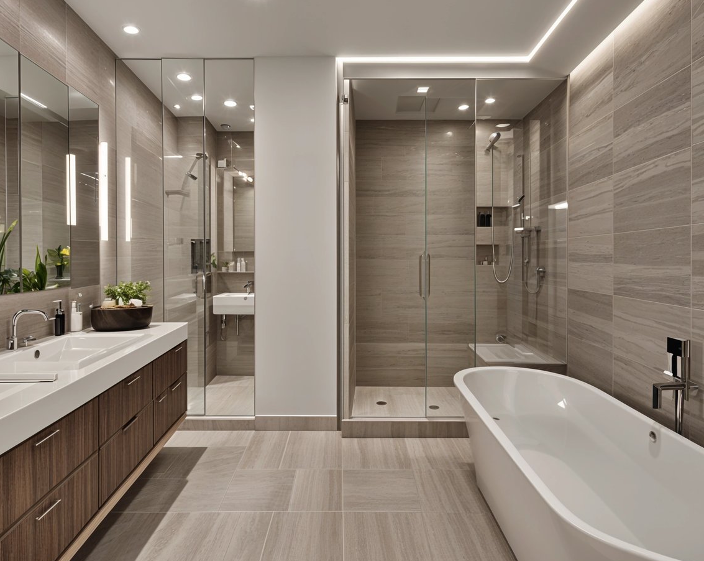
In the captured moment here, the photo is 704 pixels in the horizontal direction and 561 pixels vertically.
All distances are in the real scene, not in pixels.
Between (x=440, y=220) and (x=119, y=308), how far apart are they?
2.31m

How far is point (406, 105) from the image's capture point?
11.5 feet

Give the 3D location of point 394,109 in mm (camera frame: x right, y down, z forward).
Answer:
(361, -1458, 3685)

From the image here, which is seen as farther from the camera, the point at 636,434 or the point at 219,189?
the point at 219,189

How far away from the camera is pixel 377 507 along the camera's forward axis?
7.84 ft

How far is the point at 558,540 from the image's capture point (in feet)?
4.68

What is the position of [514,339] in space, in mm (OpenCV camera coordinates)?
(1264, 455, 3377)

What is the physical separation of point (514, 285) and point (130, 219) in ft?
9.91

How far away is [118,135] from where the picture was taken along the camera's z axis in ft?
10.7

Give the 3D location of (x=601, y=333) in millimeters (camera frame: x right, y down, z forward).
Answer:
(1604, 340, 2794)

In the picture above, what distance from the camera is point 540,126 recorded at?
11.1ft

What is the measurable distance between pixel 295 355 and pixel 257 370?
0.32 m

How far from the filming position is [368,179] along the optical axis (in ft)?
13.9

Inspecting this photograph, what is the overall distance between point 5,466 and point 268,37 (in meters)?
2.84

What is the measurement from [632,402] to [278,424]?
7.85 ft

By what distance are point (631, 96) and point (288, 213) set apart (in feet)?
7.62

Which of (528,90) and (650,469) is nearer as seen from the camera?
(650,469)

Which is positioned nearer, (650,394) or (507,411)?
(650,394)

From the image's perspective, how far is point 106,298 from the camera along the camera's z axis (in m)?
3.01

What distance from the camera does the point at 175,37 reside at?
2987mm

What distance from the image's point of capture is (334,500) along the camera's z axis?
8.09 ft
